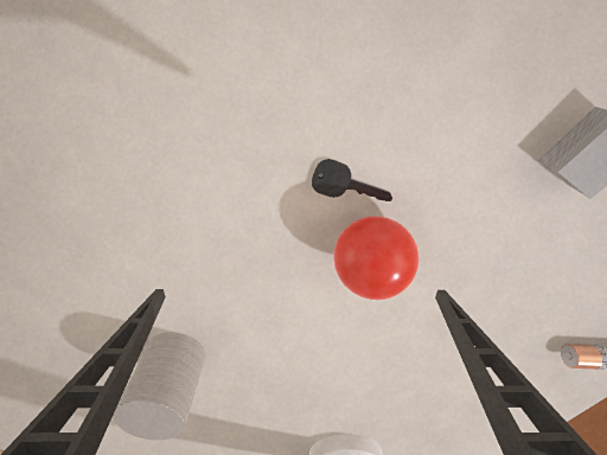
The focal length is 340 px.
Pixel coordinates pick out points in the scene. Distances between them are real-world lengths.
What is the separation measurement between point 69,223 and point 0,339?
0.558 feet

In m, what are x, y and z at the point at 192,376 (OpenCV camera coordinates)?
(-0.096, 0.129, 0.293)

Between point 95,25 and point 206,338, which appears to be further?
point 206,338

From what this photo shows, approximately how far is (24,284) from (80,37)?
8.35 inches

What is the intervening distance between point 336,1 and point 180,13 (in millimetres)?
84

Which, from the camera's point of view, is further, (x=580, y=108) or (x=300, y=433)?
(x=300, y=433)

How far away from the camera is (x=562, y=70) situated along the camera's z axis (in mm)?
195

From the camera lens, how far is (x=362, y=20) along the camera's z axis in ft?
0.601

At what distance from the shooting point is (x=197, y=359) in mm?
306

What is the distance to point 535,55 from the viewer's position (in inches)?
7.52

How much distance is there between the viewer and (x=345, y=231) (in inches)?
8.79

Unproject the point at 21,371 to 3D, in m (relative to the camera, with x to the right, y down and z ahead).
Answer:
(-0.287, 0.147, 0.343)

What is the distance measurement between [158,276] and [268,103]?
16.8 cm

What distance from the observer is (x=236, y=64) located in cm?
19.5

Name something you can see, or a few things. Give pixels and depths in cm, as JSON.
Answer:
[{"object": "block", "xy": [582, 154], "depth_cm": 19.9}, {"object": "key", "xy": [342, 181], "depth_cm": 22.8}, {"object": "cylinder", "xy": [161, 388], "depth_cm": 26.5}, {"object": "battery", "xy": [585, 356], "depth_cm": 29.7}, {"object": "ball", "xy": [376, 257], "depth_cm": 20.2}]

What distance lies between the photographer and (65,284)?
0.283 m

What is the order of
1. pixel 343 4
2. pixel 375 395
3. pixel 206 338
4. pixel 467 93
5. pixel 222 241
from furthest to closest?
pixel 375 395
pixel 206 338
pixel 222 241
pixel 467 93
pixel 343 4

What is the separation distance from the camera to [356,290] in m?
0.217
